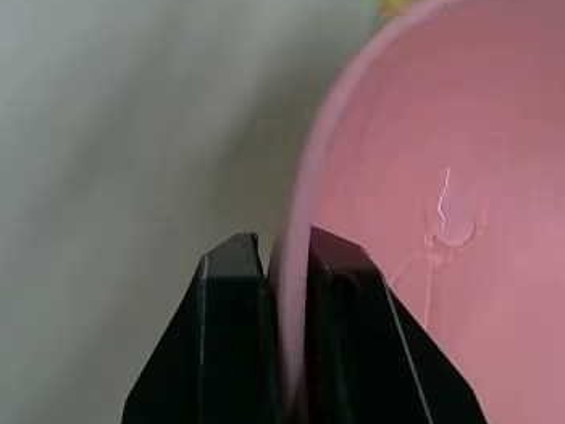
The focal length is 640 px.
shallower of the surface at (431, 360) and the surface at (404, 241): surface at (431, 360)
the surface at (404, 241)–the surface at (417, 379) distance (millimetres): 67
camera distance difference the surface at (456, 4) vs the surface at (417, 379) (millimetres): 33
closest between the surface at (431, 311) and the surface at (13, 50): surface at (431, 311)
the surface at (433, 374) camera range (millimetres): 67
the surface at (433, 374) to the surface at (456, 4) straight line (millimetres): 60
